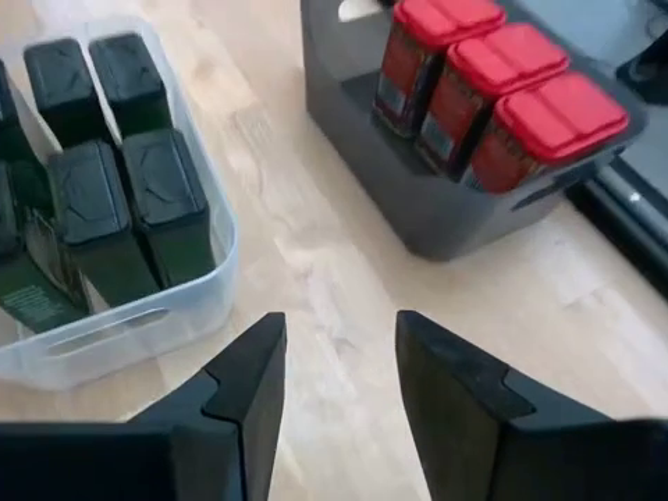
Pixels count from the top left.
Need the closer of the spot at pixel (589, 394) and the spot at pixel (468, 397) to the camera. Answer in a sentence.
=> It looks like the spot at pixel (468, 397) is nearer.
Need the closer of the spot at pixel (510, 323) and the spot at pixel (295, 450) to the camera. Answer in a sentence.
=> It looks like the spot at pixel (295, 450) is nearer.
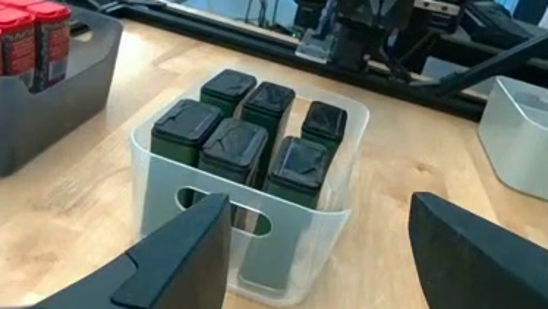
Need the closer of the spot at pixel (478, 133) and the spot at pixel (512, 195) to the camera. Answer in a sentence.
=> It looks like the spot at pixel (512, 195) is nearer.
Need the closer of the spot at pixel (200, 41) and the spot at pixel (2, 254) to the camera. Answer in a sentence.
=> It looks like the spot at pixel (2, 254) is nearer.
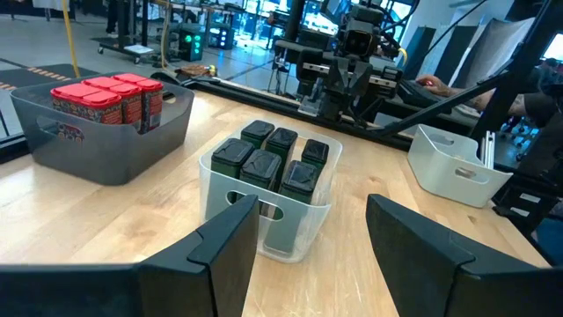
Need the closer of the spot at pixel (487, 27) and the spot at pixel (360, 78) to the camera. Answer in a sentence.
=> It looks like the spot at pixel (360, 78) is nearer.
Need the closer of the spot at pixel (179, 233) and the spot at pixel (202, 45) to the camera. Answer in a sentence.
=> It looks like the spot at pixel (179, 233) is nearer.
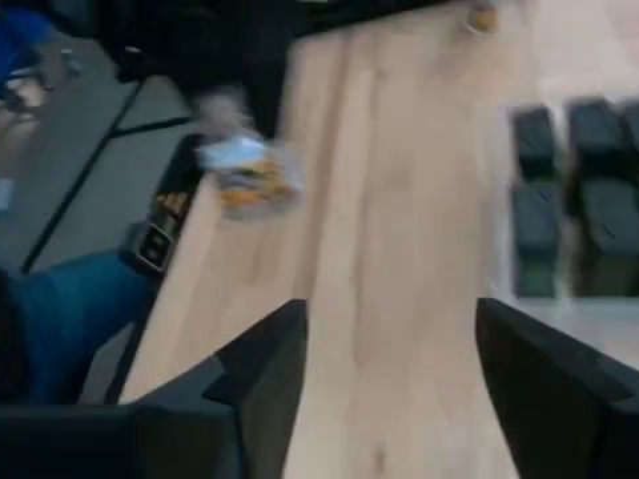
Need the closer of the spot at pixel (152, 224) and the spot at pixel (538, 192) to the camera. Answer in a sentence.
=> It looks like the spot at pixel (538, 192) is nearer.
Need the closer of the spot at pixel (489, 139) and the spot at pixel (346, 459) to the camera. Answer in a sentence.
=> It looks like the spot at pixel (346, 459) is nearer.
